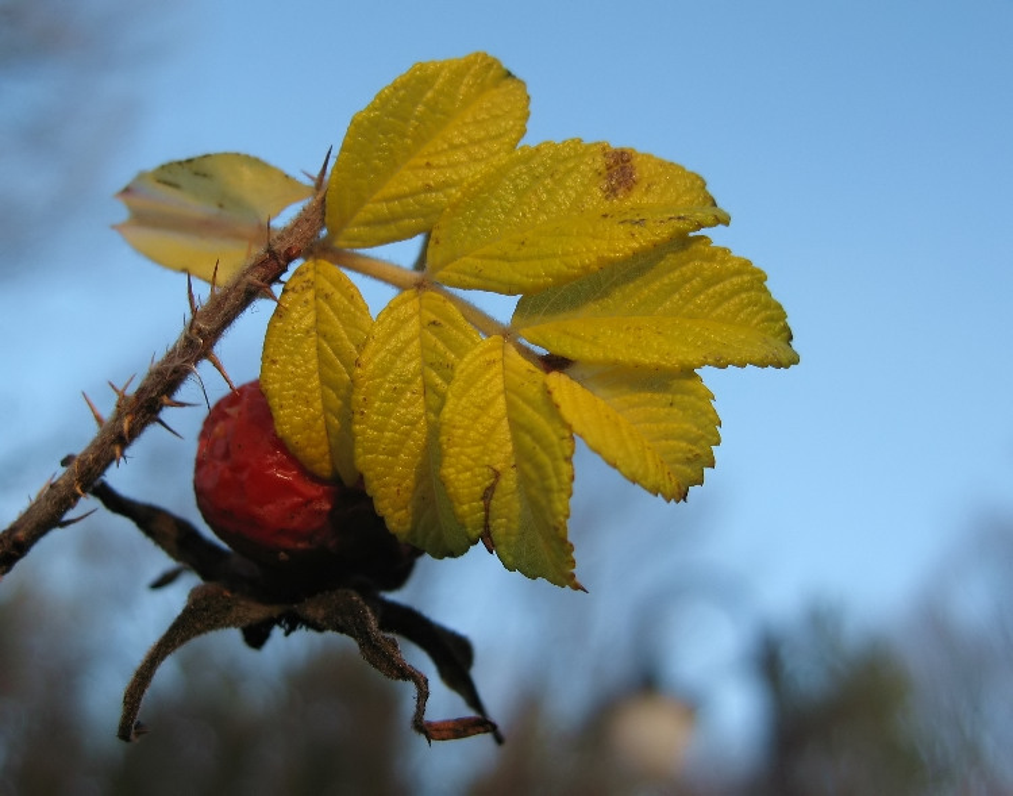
(1) distance from camera to the leaf stem at 409,284?
A. 29.7 centimetres
B. 14.6 centimetres
C. 60.5 centimetres
D. 123.2 centimetres
Solution: B
(2) camera to the rosehip fruit distance pls
A. 63.1 centimetres
B. 24.6 centimetres
C. 39.4 centimetres
D. 15.4 centimetres
Solution: D
(3) If you measured the rosehip fruit with a tape, what would you get along its longest side?
A. 2.7 centimetres
B. 1.4 centimetres
Solution: A
